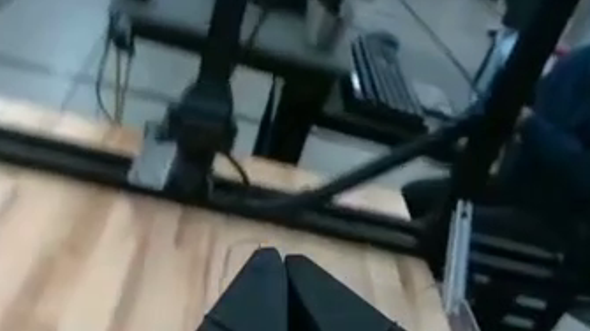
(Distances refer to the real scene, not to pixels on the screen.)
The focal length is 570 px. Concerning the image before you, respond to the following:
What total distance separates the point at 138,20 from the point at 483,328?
0.879 metres

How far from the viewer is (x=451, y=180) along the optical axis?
815mm

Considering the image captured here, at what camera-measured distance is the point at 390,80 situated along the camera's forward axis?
1.218 m

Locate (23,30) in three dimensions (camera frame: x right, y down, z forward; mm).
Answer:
(-1645, -818, 3316)

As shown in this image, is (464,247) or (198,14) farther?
(198,14)

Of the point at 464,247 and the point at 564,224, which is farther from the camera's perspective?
the point at 564,224

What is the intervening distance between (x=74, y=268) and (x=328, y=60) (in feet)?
2.028

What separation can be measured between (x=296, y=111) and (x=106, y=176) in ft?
1.402

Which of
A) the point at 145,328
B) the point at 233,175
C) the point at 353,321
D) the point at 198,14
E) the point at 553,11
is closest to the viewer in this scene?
the point at 353,321

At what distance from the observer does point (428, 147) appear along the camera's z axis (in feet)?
2.589

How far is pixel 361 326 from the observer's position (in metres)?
0.075

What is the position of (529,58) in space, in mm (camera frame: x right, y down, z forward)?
(284, -130, 731)

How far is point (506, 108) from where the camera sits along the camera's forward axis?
0.760 meters

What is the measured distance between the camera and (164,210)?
76.8 cm

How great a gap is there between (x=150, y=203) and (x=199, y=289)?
0.172m

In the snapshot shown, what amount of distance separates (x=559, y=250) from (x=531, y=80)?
304mm

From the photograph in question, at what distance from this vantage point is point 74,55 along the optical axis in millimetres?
3223

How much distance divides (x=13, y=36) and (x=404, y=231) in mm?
3075

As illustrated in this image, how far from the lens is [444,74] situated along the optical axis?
1421mm

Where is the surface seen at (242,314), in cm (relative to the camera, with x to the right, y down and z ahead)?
(-0.7, 2.0, 7.7)

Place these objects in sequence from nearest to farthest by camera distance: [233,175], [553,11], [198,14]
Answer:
1. [553,11]
2. [233,175]
3. [198,14]

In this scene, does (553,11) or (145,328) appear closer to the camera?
(145,328)

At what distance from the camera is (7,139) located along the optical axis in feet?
2.553
